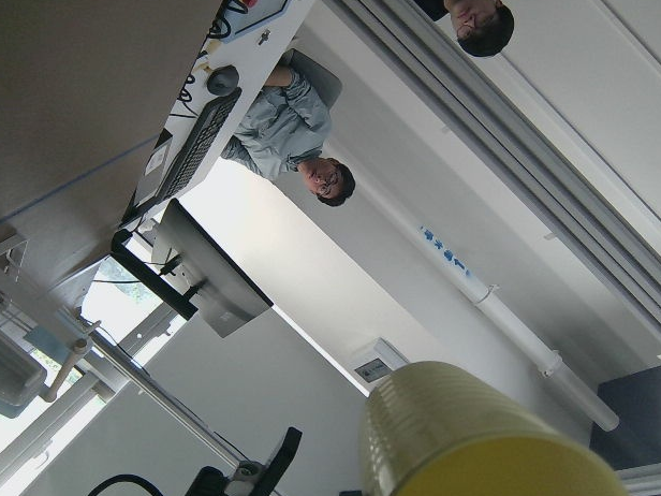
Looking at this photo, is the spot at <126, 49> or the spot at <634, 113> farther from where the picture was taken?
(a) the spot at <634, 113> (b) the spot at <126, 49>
a
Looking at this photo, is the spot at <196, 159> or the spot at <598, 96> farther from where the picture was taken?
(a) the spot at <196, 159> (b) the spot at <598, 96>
b
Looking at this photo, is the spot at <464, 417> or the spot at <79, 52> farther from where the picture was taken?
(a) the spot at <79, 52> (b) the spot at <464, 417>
a
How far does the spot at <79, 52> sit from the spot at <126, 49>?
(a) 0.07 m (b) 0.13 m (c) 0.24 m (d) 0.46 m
a
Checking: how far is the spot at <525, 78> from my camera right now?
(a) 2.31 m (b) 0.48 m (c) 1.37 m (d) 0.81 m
a
